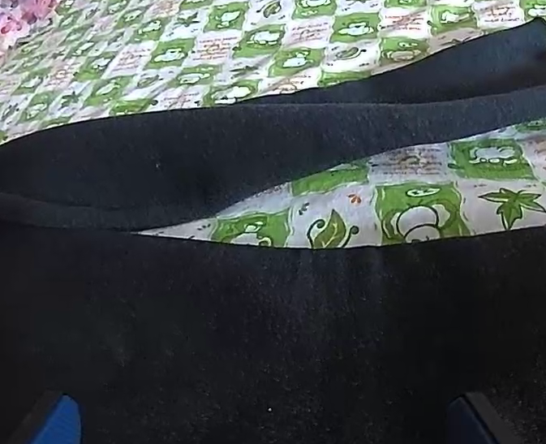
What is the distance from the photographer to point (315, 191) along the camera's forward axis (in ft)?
0.786

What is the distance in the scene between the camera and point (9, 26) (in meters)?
0.581

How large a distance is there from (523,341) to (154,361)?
0.440 feet

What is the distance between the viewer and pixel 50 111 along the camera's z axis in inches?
16.04

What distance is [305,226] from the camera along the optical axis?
0.759 ft

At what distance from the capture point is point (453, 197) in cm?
20.7

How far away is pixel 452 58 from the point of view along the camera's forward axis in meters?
0.292

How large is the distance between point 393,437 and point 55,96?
415mm

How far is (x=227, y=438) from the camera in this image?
0.153m

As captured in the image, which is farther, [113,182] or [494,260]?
[113,182]

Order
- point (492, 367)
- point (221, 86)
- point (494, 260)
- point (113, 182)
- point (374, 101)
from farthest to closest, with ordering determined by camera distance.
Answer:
point (221, 86)
point (374, 101)
point (113, 182)
point (494, 260)
point (492, 367)

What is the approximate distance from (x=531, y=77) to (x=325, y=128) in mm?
146

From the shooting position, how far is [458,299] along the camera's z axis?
163mm

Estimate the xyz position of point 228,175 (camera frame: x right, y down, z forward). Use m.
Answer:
(-0.022, -0.023, 0.247)

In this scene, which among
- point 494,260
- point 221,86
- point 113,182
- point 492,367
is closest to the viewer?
point 492,367

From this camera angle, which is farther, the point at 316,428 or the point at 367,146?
the point at 367,146

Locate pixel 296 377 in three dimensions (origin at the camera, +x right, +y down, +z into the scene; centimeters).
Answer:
(0.8, 5.3, 16.6)

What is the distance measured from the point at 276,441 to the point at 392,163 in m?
0.152

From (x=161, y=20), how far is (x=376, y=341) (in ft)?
1.349

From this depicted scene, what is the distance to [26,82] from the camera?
46.5 cm

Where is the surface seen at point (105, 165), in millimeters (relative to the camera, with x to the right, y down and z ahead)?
(-90, -32, 260)

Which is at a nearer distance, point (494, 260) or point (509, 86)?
point (494, 260)

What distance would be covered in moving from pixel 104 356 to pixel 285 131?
5.24 inches
